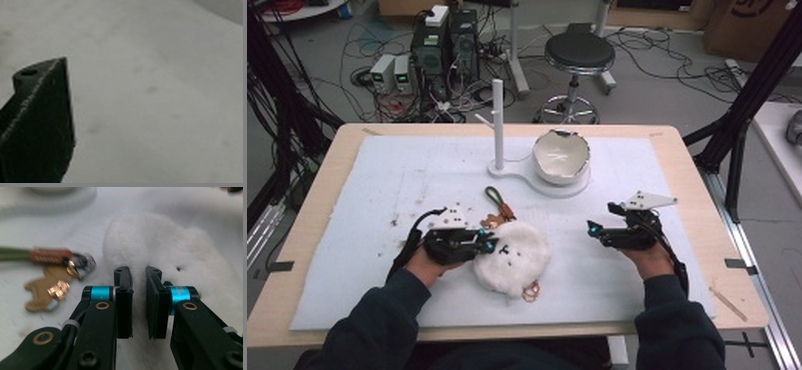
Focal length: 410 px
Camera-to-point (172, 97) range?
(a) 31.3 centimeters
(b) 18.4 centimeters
(b)
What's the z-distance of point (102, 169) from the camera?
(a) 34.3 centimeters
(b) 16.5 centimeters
(b)
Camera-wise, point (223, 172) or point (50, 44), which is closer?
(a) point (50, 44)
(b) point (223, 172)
(b)
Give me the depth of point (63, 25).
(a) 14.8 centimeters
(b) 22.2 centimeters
(b)
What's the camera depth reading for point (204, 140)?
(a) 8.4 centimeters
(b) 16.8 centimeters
(b)
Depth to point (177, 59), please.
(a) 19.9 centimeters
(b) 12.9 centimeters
(a)
